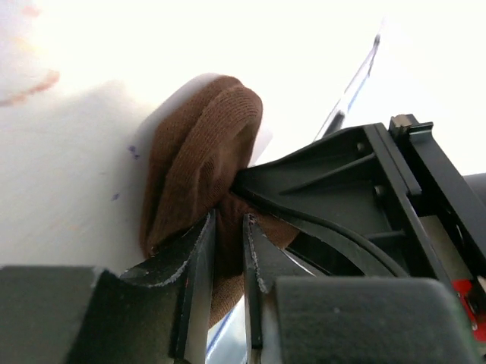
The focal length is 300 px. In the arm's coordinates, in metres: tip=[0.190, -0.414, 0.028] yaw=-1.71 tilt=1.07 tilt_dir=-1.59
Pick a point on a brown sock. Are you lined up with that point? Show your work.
Brown sock: pixel (205, 142)
Where the gripper would land, going straight down: (199, 205)
Gap right in the picture ≈ -0.007 m (measured in the arm's xy plane; from this camera angle, the point appears right of the landing spot)
Gap up in the picture ≈ 0.051 m
Picture right, in the arm's axes = (cos(yaw), sin(yaw)) = (cos(-1.71), sin(-1.71)) = (-0.139, -0.990)
Picture up, in the arm's axes = (-sin(yaw), cos(yaw)) = (0.990, -0.139)
Move = gap right * picture right + gap up * picture up = -0.007 * (-0.139, -0.990) + 0.051 * (0.990, -0.139) = (0.051, 0.000) m
Goal = tip + move = (0.190, -0.414) + (0.051, 0.000) = (0.241, -0.414) m
Distance to move = sqrt(0.051^2 + 0.000^2) = 0.051 m
Lined up (within 0.02 m)? 0.051 >= 0.02, so no
